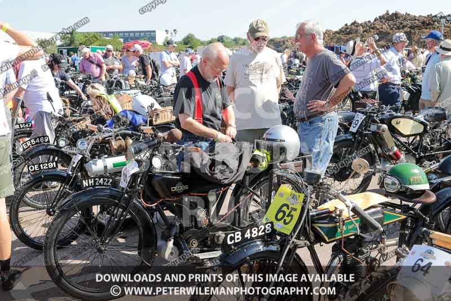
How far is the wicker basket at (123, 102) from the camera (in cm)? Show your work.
Opposite edges: (116, 97), (132, 98)
Actual size ≈ 24.4 cm
Size in pixels = √((132 − 116)² + (98 − 97)²) = 16 px
Focal length ≈ 410 px
Distance from the camera = focal length × actual size ÷ size in pixels = 410 × 24.4 ÷ 16 = 625.2 cm
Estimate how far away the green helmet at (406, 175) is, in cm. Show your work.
Opposite edges: (383, 179), (426, 175)
Actual size ≈ 27.0 cm
Size in pixels = √((426 − 383)² + (179 − 175)²) = 43 px
Distance from the camera = focal length × actual size ÷ size in pixels = 410 × 27.0 ÷ 43 = 257.4 cm
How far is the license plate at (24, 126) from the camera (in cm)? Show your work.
Opposite edges: (13, 127), (32, 125)
Actual size ≈ 26.2 cm
Size in pixels = √((32 − 13)² + (127 − 125)²) = 19 px
Distance from the camera = focal length × actual size ÷ size in pixels = 410 × 26.2 ÷ 19 = 565.4 cm
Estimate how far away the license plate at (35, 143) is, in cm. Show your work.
Opposite edges: (20, 146), (48, 137)
Actual size ≈ 34.3 cm
Size in pixels = √((48 − 20)² + (146 − 137)²) = 29 px
Distance from the camera = focal length × actual size ÷ size in pixels = 410 × 34.3 ÷ 29 = 484.9 cm
